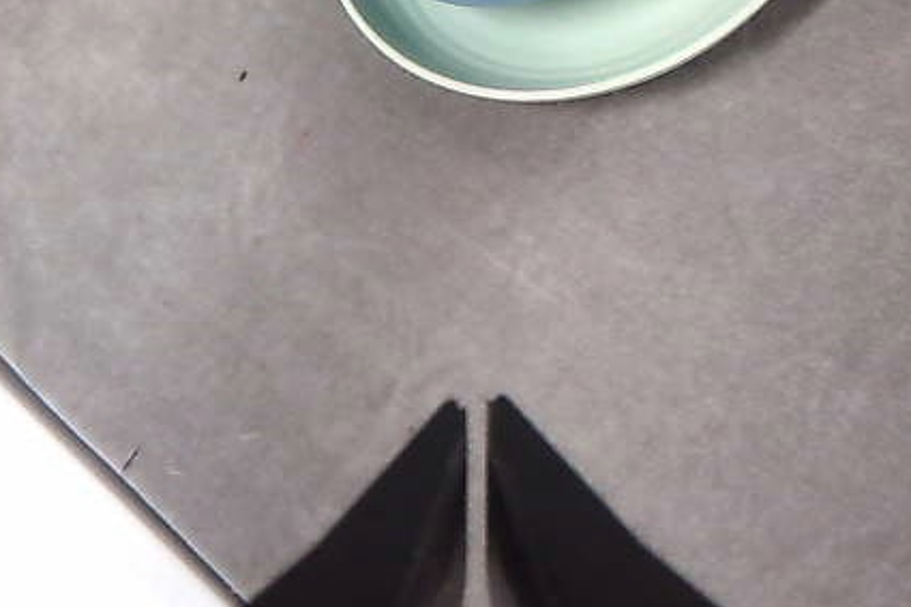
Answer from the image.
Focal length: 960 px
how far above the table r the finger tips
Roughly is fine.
0.19m

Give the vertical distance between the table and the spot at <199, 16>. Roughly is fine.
0.00m

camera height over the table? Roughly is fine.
0.31m

